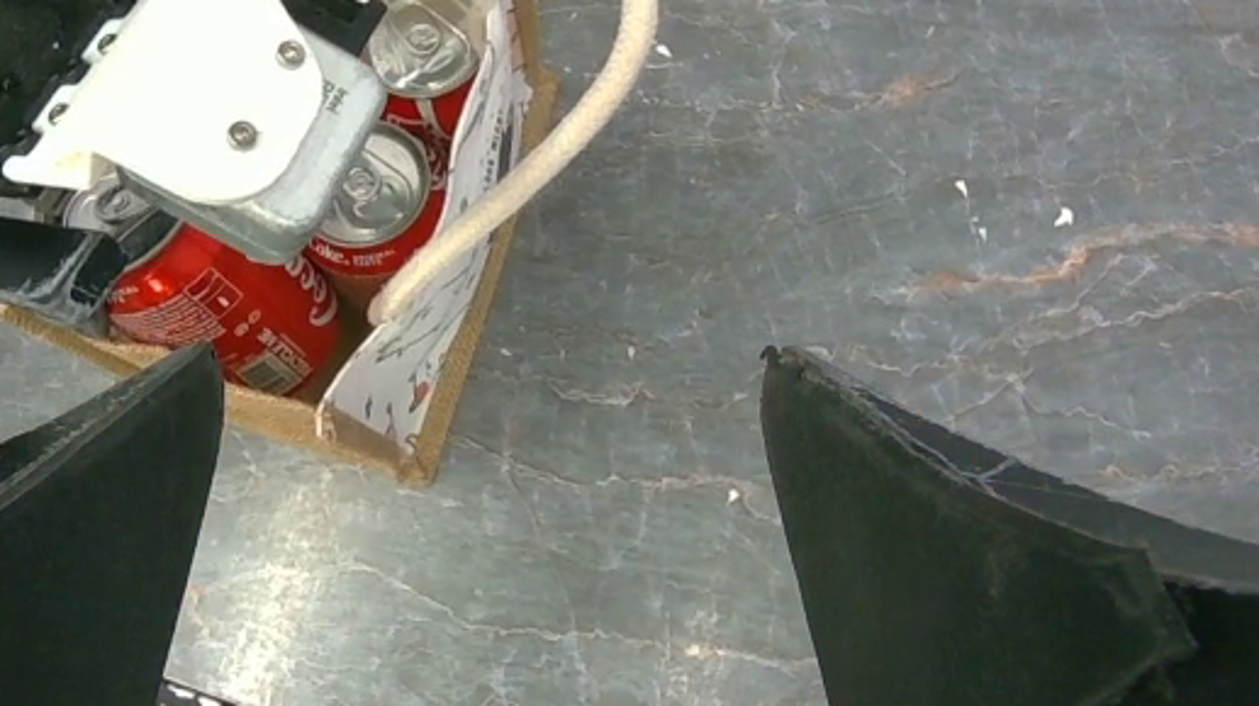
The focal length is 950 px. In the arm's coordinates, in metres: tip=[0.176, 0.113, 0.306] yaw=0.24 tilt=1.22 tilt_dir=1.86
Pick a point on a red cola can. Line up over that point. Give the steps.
Red cola can: at (383, 217)
Going straight down, the gripper lands at: (583, 519)
Gap right in the image ~ -0.066 m
Gap up in the image ~ 0.103 m
Image right, in the arm's axes = (cos(yaw), sin(yaw)) = (cos(0.24), sin(0.24)) = (0.971, 0.238)
Image up, in the arm's axes = (-sin(yaw), cos(yaw)) = (-0.238, 0.971)
Move = gap right * image right + gap up * image up = -0.066 * (0.971, 0.238) + 0.103 * (-0.238, 0.971) = (-0.089, 0.084) m
Target = tip + move = (0.176, 0.113) + (-0.089, 0.084) = (0.087, 0.197) m
Length of the move = sqrt((-0.089)**2 + 0.084**2) = 0.122 m
Already lined up (within 0.02 m)? 0.122 >= 0.02, so no
